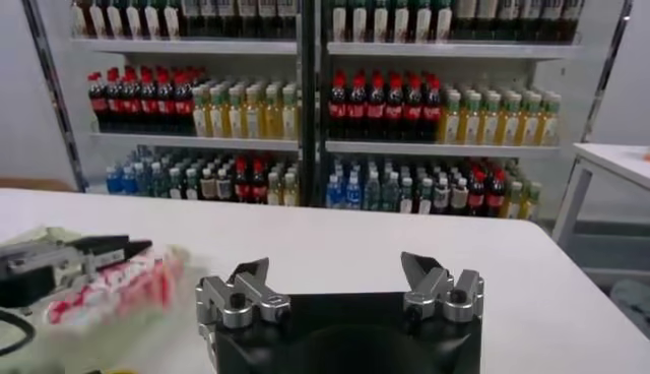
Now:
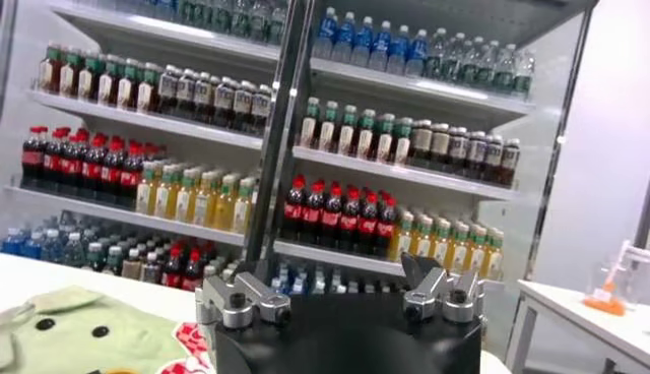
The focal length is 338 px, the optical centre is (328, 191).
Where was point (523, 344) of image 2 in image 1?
[575, 204]
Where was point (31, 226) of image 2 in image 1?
[120, 162]
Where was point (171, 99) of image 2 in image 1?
[197, 18]
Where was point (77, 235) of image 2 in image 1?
[157, 164]
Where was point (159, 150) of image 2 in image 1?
[200, 73]
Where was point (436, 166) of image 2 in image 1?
[483, 34]
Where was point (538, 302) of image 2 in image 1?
[594, 164]
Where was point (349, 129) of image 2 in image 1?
[383, 11]
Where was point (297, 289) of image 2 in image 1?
[353, 181]
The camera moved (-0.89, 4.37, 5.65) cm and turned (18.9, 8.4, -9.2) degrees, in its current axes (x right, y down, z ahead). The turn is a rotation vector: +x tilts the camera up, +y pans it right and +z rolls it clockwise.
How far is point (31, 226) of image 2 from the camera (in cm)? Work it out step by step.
Match in image 1: (120, 162)
Lens distortion: small
With the camera's turn undone = (120, 162) rotated by (-18.9, -8.4, 9.2) degrees = (41, 236)
Shift in x = 41 - 31 = 10 px
Pixels from centre = 41 - 328 = -287 px
Depth = (focal length * move right - pixels from centre * move ahead) / shift = (338 * (-0.89) - (-287) * 5.65) / 10 = (-300.82 - (-1621.55)) / 10 = 1320.73 / 10 = 132.1 cm
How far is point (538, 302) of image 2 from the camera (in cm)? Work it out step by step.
Match in image 1: (594, 164)
Lens distortion: small
With the camera's turn undone = (594, 164) rotated by (-18.9, -8.4, 9.2) degrees = (524, 312)
Shift in x = 524 - 538 = -14 px
Pixels from centre = 524 - 328 = 196 px
Depth = (focal length * move right - pixels from centre * move ahead) / shift = (338 * (-0.89) - 196 * 5.65) / (-14) = (-300.82 - 1107.4) / (-14) = -1408.22 / (-14) = 100.6 cm
